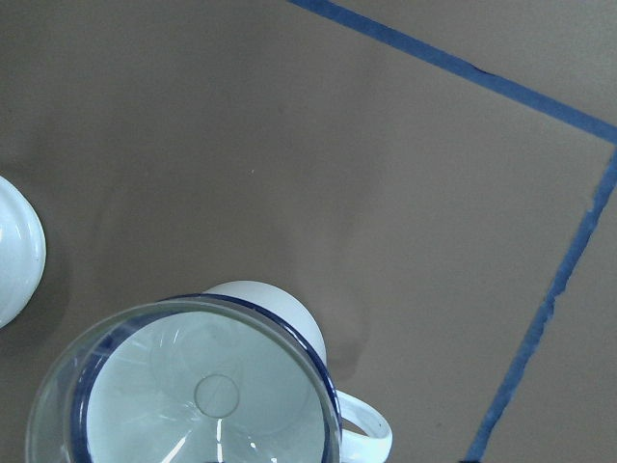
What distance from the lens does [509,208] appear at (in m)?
0.269

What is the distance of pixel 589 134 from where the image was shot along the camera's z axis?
10.47 inches

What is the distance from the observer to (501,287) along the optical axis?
271 millimetres

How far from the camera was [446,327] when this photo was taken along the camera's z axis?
27.3 cm

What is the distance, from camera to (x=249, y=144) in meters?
0.274

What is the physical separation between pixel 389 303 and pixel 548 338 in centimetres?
9.7

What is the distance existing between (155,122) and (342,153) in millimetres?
116

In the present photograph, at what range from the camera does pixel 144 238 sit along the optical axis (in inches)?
10.95

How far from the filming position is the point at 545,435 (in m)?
0.273

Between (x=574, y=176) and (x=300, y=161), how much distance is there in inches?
6.45

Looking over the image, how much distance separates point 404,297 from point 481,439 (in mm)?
99

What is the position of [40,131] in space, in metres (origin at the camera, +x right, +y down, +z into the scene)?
(-0.167, -0.064, 0.278)

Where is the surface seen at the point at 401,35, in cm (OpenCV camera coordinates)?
(5.5, -11.9, 26.8)

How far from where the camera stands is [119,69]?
0.275 metres

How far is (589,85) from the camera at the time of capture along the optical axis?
0.265 m

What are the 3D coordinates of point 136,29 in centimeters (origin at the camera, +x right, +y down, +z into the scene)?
(-10.6, -12.5, 27.4)

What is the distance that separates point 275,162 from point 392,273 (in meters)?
0.098

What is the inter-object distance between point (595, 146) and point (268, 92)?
0.198 meters
